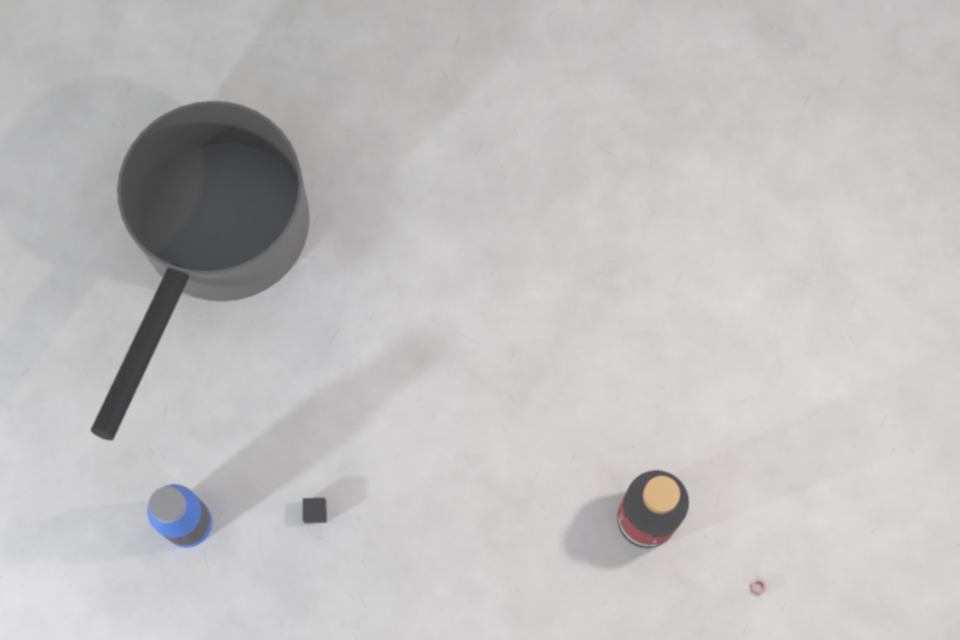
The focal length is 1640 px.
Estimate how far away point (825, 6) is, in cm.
166.6
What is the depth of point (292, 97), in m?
1.638
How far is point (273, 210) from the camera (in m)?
1.601
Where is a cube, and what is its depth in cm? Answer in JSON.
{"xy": [314, 510], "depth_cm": 150.4}
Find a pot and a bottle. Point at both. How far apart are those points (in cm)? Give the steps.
Pot: at (205, 219), depth ≈ 159.9 cm
Bottle: at (652, 509), depth ≈ 139.8 cm
Offset in the image plane ≈ 48.8 cm
Depth offset = 159.9 − 139.8 = 20.1 cm
Straight-line distance = √(offset in the image plane² + depth offset²) = √(48.8² + 20.1²) = 52.8 cm
